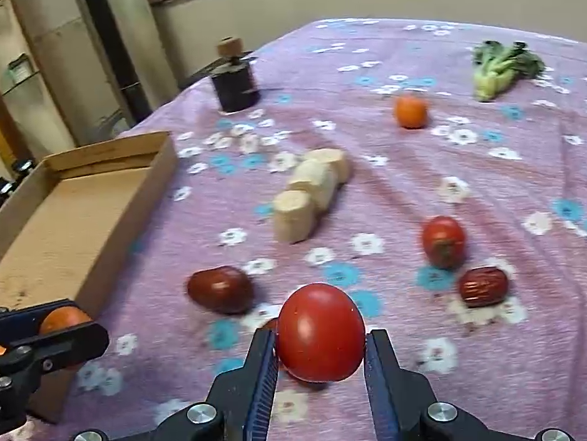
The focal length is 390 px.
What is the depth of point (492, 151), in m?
0.301
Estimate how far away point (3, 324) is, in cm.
14.8
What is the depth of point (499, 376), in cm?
17.1
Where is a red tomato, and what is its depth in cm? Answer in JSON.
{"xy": [320, 325], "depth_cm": 11.5}
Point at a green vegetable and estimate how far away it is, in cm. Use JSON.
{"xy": [500, 65], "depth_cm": 37.7}
